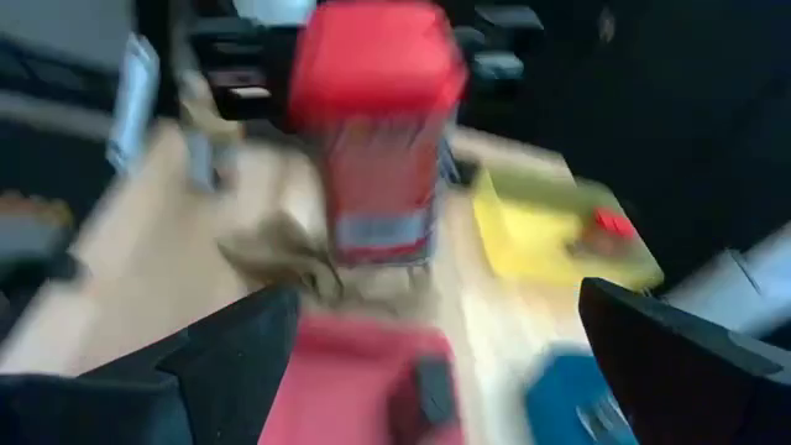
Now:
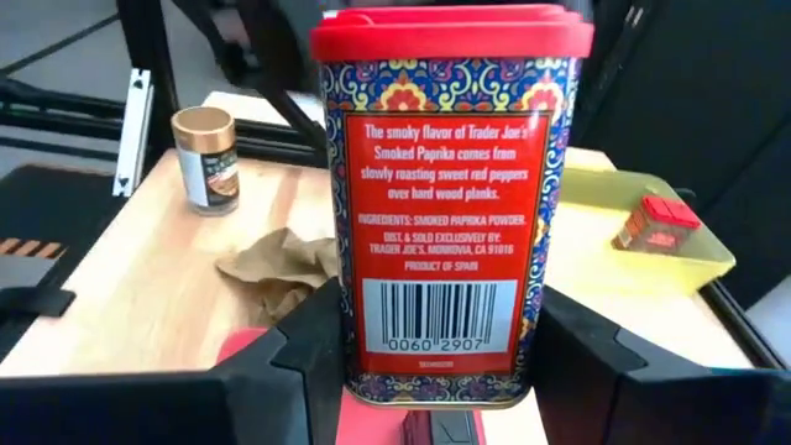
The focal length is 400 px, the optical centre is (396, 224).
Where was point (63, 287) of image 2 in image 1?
[77, 256]
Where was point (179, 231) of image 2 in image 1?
[182, 208]
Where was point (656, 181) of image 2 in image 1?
[604, 192]
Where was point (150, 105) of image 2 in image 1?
[152, 81]
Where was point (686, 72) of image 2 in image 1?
[638, 89]
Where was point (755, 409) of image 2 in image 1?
on the gripper
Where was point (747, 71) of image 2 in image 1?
[687, 95]
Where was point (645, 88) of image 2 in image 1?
[602, 99]
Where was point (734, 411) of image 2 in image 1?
on the gripper
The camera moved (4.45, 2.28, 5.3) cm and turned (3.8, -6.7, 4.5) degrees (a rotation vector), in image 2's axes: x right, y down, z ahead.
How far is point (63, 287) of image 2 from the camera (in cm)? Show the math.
Same point in image 1: (77, 256)
Lens distortion: small
Corrected for the turn = (77, 256) rotated by (-3.8, 6.7, -4.5) degrees = (149, 301)
Shift in x = 149 - 63 = 86 px
Pixels from centre = 149 - 396 = -247 px
Depth = (focal length * move right - pixels from centre * move ahead) / shift = (400 * 4.45 - (-247) * 5.3) / 86 = (1780 - (-1309.1)) / 86 = 3089.1 / 86 = 35.9 cm
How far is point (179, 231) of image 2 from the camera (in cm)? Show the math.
Same point in image 1: (182, 208)
Lens distortion: small
Corrected for the turn = (182, 208) rotated by (-3.8, 6.7, -4.5) degrees = (239, 249)
Shift in x = 239 - 179 = 60 px
Pixels from centre = 239 - 396 = -157 px
Depth = (focal length * move right - pixels from centre * move ahead) / shift = (400 * 4.45 - (-157) * 5.3) / 60 = (1780 - (-832.1)) / 60 = 2612.1 / 60 = 43.5 cm
